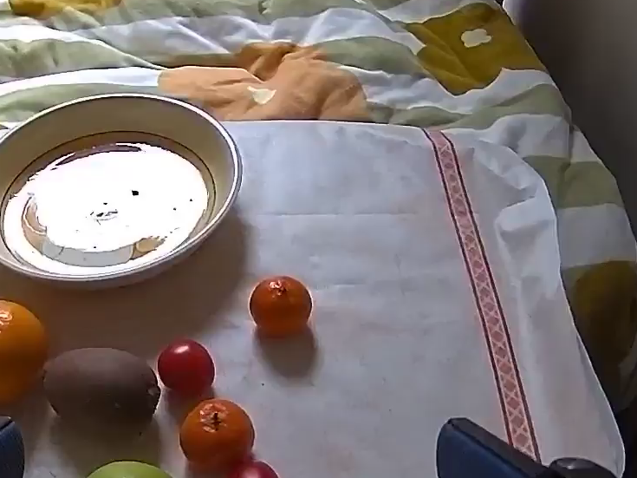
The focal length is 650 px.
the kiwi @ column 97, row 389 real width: 0.047 m
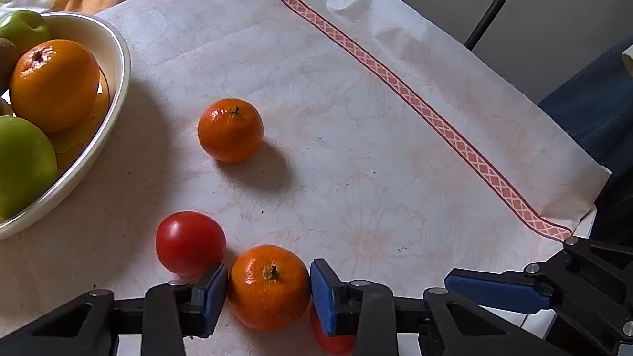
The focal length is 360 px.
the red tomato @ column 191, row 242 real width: 0.033 m
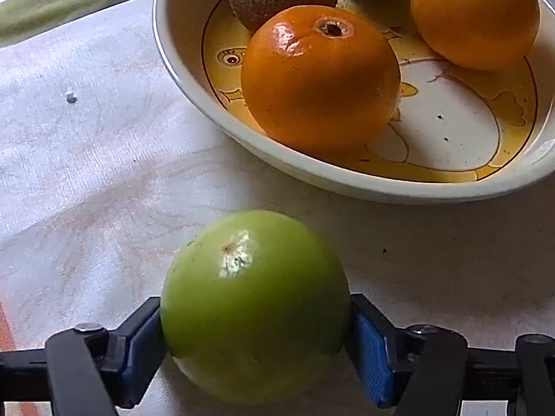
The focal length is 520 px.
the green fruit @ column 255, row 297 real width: 0.047 m
